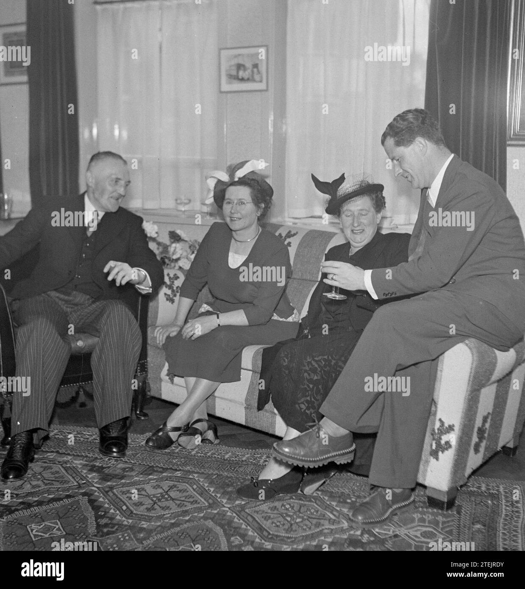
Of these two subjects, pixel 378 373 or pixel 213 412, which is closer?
pixel 378 373

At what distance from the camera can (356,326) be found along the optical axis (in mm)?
2650

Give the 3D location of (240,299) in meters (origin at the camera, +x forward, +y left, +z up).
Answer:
(3.04, 0.10, -0.02)

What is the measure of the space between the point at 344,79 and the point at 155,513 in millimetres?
2899

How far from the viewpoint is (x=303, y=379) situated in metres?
2.51

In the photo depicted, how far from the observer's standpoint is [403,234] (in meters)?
2.78

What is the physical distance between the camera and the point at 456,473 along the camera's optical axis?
7.58 feet

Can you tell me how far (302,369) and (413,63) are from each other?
2.22m

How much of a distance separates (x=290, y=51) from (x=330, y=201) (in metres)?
1.78

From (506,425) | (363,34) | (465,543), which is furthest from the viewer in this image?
(363,34)

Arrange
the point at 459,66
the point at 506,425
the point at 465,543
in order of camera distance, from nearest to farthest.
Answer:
the point at 465,543
the point at 506,425
the point at 459,66

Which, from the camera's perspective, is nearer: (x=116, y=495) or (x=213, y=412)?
(x=116, y=495)

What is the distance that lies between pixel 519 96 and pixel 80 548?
2.87 metres

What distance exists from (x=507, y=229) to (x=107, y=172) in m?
1.83

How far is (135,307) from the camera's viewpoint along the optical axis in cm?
309

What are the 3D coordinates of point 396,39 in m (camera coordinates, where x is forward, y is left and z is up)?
(3.83, -0.80, 1.52)

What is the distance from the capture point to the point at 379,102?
3.93m

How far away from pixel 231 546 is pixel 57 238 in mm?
1762

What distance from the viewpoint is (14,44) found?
193 inches

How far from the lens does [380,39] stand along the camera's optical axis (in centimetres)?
388

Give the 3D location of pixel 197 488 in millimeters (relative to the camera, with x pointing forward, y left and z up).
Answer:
(2449, 249, -738)

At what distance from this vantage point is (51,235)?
123 inches

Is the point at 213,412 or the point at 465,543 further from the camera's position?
the point at 213,412
